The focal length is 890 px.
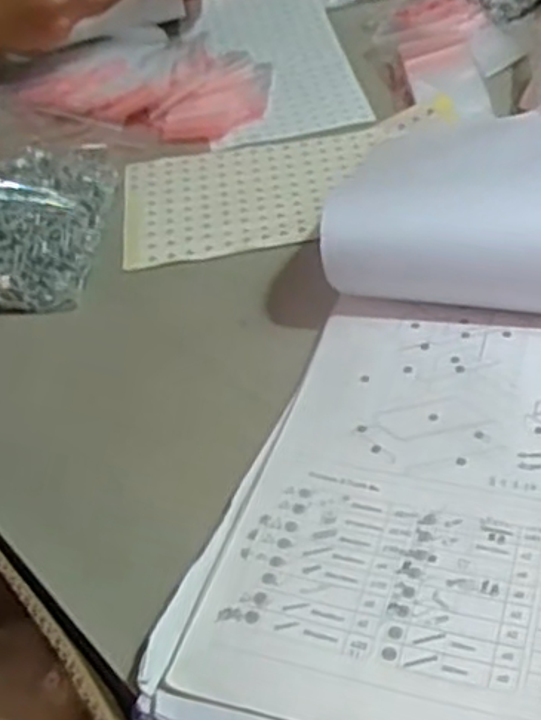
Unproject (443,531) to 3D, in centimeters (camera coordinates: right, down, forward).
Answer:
(7.9, 7.8, 38.7)

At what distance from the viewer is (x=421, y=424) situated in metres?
0.433

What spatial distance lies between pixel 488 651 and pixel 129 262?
1.107 feet

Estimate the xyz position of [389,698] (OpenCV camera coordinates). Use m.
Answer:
(0.047, 0.133, 0.333)

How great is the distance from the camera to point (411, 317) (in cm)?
48.6

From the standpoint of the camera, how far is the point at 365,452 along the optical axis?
426 millimetres

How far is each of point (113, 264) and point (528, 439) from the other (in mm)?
285

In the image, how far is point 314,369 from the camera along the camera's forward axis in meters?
0.472

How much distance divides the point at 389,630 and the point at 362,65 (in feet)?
1.619

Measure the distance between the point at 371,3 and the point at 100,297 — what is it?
387 mm

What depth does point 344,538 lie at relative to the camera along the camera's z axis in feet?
1.287

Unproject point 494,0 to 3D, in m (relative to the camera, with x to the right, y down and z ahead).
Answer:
(0.183, -0.287, 0.725)

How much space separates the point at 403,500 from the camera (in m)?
0.403

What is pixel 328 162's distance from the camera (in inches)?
24.79

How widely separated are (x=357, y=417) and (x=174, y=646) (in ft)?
0.476

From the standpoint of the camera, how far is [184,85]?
685 millimetres

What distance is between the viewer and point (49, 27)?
2.334 ft

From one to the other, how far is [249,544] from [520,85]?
44.0 cm
